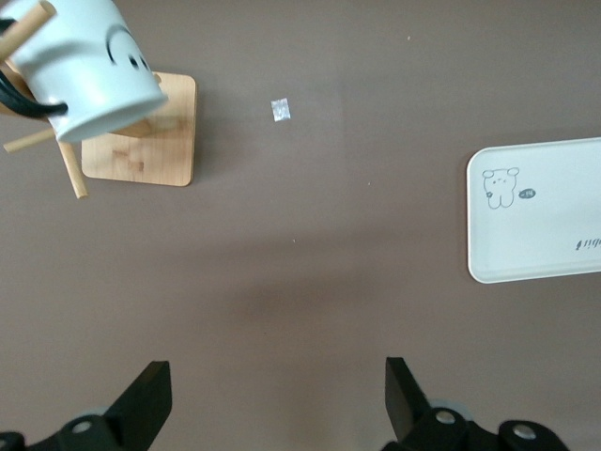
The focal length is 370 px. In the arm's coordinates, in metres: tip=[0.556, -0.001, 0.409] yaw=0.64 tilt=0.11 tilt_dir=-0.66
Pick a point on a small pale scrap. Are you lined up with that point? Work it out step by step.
Small pale scrap: pixel (279, 110)
Where the gripper would land: (289, 219)
Offset right in the picture ≈ -0.010 m
Offset up in the picture ≈ 0.164 m
Picture right, in the arm's axes = (cos(yaw), sin(yaw)) = (cos(0.64), sin(0.64)) = (0.802, 0.597)
Picture up, in the arm's axes = (-sin(yaw), cos(yaw)) = (-0.597, 0.802)
Move = offset right × picture right + offset up × picture up = -0.010 × (0.802, 0.597) + 0.164 × (-0.597, 0.802) = (-0.106, 0.126) m
Goal = tip + move = (0.556, -0.001) + (-0.106, 0.126) = (0.450, 0.125) m
Distance to move = √((-0.106)² + 0.126²) = 0.165 m
Lined up (within 0.02 m)? 0.165 ≥ 0.02, so no
